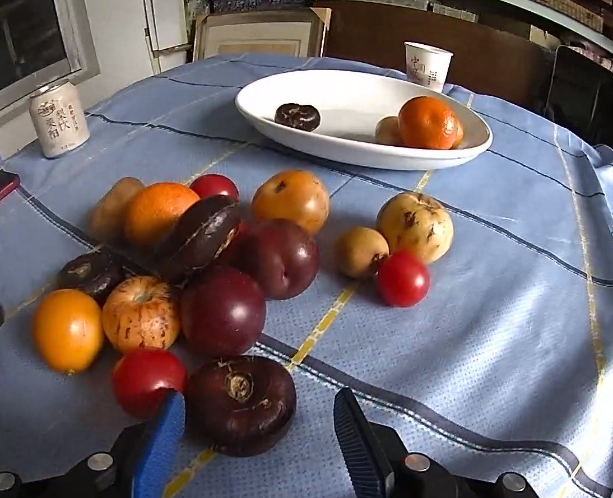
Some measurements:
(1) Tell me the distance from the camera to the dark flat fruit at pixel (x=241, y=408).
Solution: 4.4 inches
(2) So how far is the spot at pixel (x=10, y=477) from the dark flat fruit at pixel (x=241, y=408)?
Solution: 3.2 inches
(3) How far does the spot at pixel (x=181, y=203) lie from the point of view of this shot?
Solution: 6.9 inches
